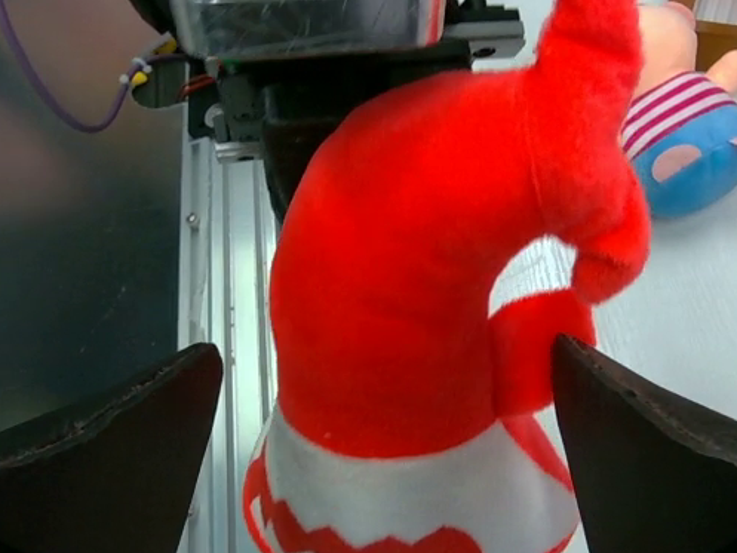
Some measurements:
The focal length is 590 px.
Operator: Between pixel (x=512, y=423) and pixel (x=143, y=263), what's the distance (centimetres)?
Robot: 43.9
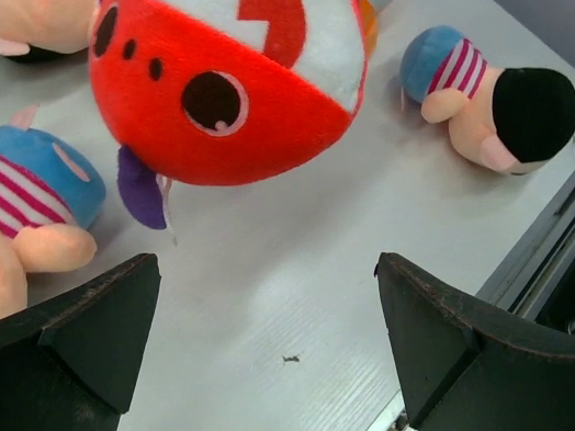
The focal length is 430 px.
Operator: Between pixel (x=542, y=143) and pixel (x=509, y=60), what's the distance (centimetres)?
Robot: 21.4
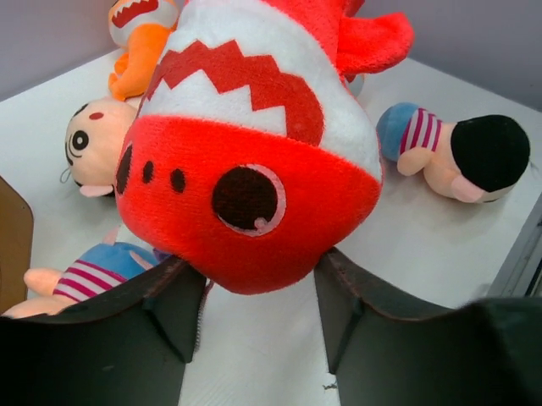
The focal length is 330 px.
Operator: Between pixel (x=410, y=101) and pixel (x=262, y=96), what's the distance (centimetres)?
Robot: 49.2
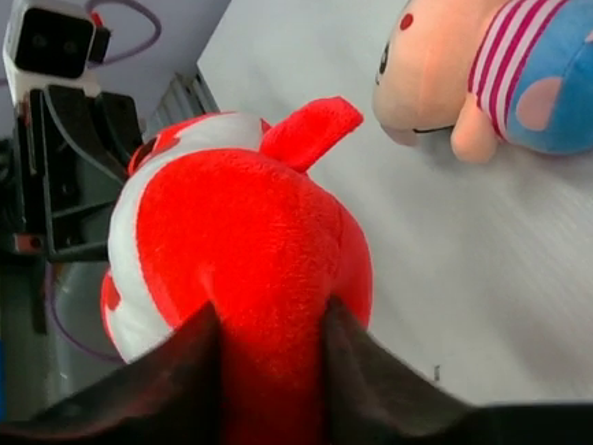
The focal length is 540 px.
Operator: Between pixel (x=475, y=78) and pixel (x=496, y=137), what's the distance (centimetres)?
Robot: 3.7
